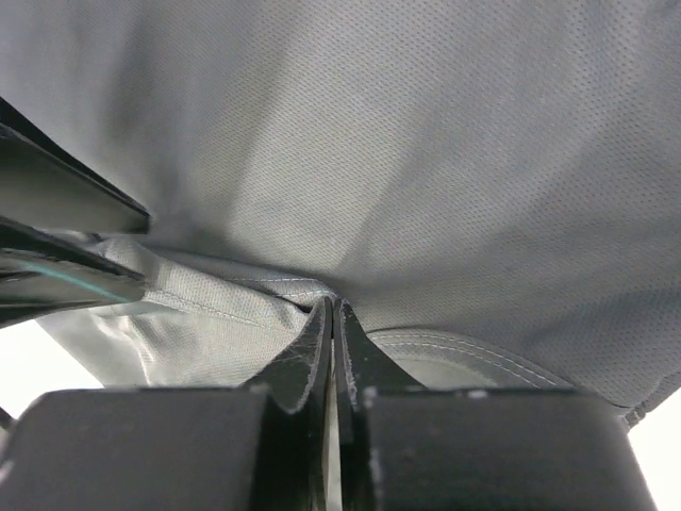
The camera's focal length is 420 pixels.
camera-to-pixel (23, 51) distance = 18.0 cm
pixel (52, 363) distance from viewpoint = 28.9 cm
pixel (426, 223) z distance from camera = 13.5 cm
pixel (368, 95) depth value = 12.7 cm
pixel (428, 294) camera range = 14.5 cm
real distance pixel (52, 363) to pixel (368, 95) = 29.3 cm
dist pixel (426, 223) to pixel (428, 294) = 2.6 cm
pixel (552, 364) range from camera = 12.4 cm
